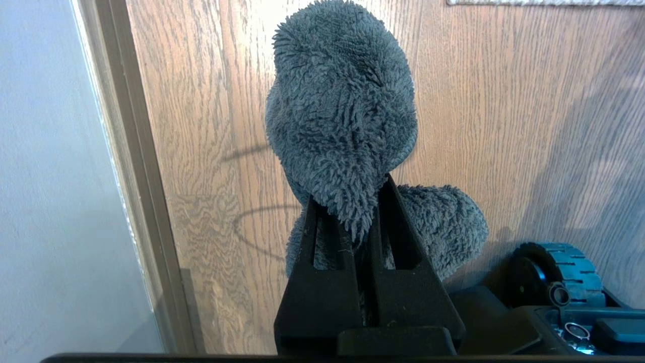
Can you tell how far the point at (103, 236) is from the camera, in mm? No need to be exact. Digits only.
406

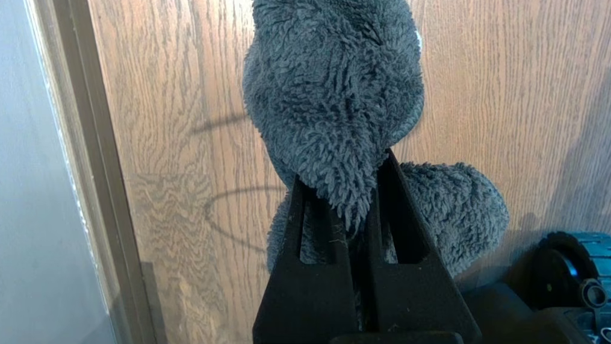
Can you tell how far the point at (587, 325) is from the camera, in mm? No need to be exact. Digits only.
375

